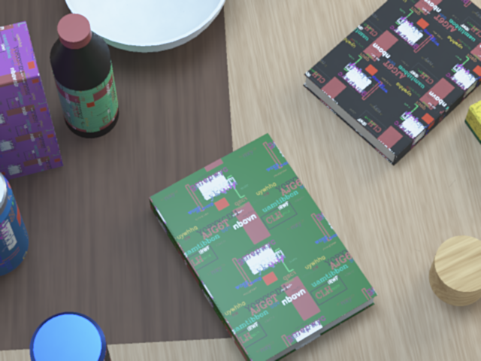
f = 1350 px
For this image, determine the depth of the cylinder @ x=457, y=271.
[A] 2.39 metres
[B] 4.46 metres
[C] 0.69 metres
[D] 1.28 metres
=> D
how far between the bottle @ x=84, y=78 and the point at x=254, y=284
[A] 0.16 metres
[B] 0.25 metres
[C] 0.40 metres
=> B
What is the distance between the camera and the book @ x=262, y=251?
[A] 0.79 metres
[B] 2.13 metres
[C] 1.30 metres
[D] 0.49 metres
=> C
What is the distance between the book @ x=262, y=251 and the cylinder @ x=457, y=271, measured point to point?
[A] 0.19 metres
[B] 0.39 metres
=> A
